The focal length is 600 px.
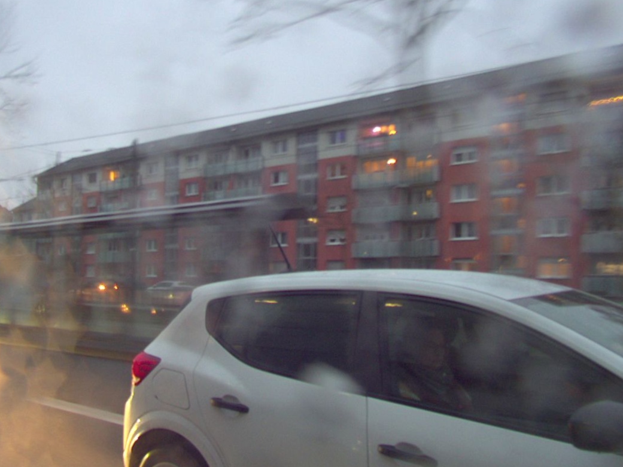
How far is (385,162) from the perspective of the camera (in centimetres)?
4895

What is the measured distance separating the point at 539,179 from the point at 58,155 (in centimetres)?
3046

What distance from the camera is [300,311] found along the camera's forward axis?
2951mm

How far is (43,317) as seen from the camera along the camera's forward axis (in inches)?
502

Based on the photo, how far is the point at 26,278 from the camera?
13131 millimetres

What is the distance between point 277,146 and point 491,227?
19747mm

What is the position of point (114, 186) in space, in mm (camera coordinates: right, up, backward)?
(-21701, 5139, -63642)

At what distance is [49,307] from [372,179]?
118ft

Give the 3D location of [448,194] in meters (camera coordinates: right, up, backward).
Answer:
(9.59, 2.64, -44.74)

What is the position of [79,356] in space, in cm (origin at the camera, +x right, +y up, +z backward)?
(-419, -216, -1027)

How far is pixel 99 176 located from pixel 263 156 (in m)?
23.3

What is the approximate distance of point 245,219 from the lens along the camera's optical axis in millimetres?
10187

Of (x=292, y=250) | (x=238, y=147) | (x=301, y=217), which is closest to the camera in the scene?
(x=301, y=217)

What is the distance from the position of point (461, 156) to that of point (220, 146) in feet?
73.8

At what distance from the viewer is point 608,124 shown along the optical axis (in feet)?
131

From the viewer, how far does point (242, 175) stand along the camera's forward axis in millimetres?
55658

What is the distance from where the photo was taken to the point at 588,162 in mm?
40047

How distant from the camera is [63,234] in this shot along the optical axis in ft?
48.8

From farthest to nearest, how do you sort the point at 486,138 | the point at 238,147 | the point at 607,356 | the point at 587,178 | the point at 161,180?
the point at 161,180
the point at 238,147
the point at 486,138
the point at 587,178
the point at 607,356

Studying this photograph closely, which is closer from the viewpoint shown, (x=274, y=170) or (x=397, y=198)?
(x=397, y=198)

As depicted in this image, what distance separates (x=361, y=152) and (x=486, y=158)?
367 inches

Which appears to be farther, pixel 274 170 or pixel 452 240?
pixel 274 170
